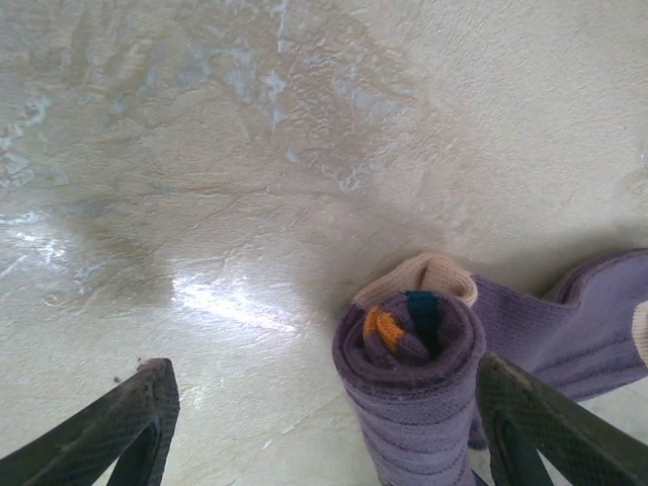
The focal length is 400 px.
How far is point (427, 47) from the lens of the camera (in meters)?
0.119

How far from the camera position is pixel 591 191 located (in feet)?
0.545

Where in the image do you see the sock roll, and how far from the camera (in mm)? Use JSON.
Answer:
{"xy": [410, 396], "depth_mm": 106}

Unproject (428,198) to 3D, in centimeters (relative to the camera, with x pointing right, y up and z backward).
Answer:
(3.8, 1.5, -13.8)

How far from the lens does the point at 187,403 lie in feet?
0.437

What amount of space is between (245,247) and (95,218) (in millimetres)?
41

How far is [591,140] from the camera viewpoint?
15.6 centimetres

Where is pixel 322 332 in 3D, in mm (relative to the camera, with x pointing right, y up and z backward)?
(1, -33, -142)

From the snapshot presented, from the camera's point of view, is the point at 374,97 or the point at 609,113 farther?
the point at 609,113

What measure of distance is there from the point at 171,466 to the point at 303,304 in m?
0.076

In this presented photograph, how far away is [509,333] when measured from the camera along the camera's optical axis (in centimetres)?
15.2

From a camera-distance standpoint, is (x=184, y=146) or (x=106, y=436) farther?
(x=184, y=146)

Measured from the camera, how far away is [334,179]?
0.406 ft

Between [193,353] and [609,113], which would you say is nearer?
[193,353]

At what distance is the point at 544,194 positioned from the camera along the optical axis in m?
0.157

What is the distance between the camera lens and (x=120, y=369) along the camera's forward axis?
0.396ft
